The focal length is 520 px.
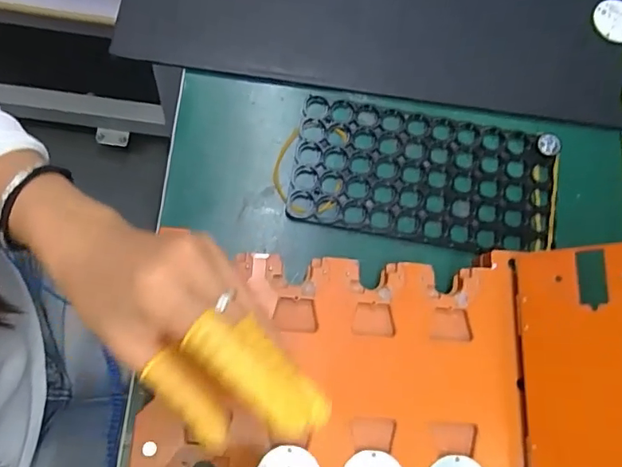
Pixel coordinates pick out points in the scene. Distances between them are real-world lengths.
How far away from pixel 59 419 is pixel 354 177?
35.7 cm

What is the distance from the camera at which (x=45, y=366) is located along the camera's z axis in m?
0.447

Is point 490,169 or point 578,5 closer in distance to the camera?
point 490,169

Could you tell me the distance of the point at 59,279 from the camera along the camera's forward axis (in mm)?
263

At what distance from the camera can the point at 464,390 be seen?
332 millimetres

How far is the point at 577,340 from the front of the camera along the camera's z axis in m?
0.313

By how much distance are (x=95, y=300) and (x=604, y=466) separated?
0.279m

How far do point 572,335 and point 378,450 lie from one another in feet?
0.432

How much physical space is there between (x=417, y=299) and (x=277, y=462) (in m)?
0.133

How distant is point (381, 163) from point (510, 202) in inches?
3.95

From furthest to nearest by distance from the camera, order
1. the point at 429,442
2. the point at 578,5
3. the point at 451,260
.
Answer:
the point at 578,5 → the point at 451,260 → the point at 429,442

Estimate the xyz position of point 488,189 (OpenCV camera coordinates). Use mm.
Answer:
(132, -34, 400)

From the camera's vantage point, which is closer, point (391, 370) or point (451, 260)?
point (391, 370)

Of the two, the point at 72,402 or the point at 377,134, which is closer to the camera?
the point at 377,134

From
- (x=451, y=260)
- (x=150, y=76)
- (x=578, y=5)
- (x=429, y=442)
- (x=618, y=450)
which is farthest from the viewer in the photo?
(x=150, y=76)

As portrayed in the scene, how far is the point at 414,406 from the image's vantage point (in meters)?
0.326

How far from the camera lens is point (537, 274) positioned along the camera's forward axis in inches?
13.12

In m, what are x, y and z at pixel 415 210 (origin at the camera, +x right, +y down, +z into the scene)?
(0.075, -0.017, 0.386)

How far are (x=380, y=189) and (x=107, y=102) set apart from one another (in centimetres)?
72.7

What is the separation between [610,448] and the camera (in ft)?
0.955

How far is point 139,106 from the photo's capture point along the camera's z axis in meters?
0.942

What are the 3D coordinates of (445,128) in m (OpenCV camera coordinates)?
(0.102, -0.081, 0.405)

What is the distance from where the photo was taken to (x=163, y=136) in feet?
3.295
